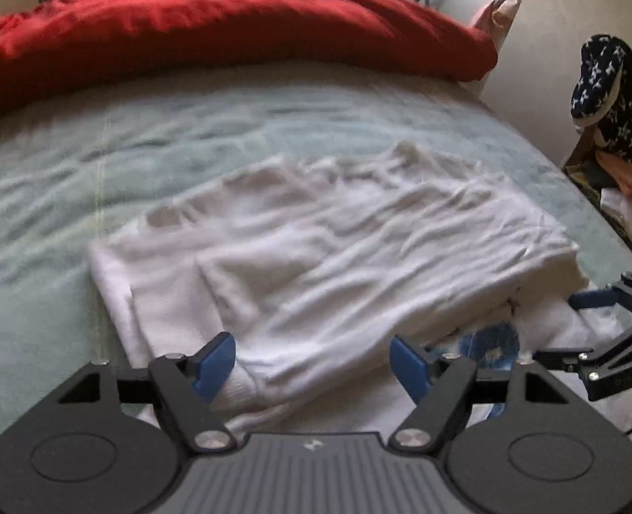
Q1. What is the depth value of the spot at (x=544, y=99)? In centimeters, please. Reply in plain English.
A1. The camera is separated from the spot at (x=544, y=99) by 123.0 cm.

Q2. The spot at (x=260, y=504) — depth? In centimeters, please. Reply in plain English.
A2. The depth of the spot at (x=260, y=504) is 4.3 cm.

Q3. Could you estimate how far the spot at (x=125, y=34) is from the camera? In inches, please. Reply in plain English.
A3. The spot at (x=125, y=34) lies at roughly 13.0 in from the camera.

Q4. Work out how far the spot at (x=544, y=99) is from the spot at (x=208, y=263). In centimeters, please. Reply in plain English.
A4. The real-world distance between the spot at (x=544, y=99) and the spot at (x=208, y=263) is approximately 172.3 cm.

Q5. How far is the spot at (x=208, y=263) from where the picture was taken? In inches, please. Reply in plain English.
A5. The spot at (x=208, y=263) has a depth from the camera of 7.8 in.

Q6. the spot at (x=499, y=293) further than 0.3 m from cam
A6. no

